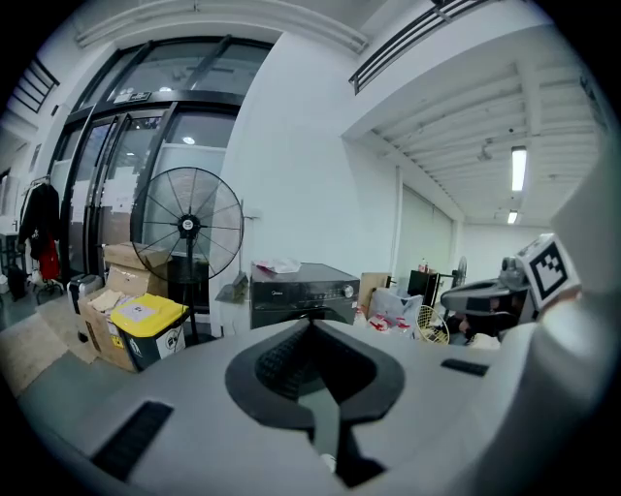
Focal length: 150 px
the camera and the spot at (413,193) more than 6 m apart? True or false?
false

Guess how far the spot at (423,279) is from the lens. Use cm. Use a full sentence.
From where the picture was taken, the spot at (423,279) is about 209.4 cm away.

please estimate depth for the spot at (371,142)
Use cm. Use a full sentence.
The spot at (371,142) appears at a camera distance of 168.0 cm.

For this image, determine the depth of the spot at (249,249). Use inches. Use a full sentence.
The camera is separated from the spot at (249,249) by 50.3 in.

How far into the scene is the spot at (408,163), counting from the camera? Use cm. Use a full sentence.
The estimated depth of the spot at (408,163) from the camera is 204.8 cm.

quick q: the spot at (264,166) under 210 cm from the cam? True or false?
true

